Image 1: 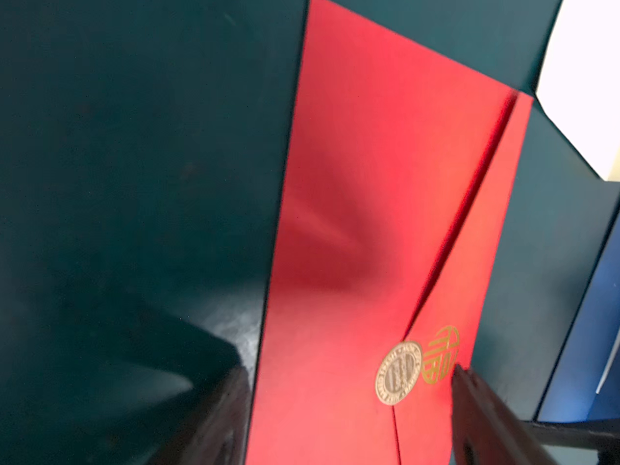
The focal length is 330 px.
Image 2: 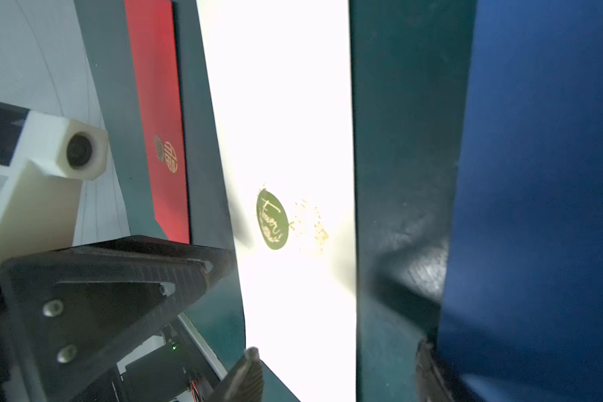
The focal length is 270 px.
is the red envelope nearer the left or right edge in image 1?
right

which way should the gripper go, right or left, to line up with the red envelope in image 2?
left

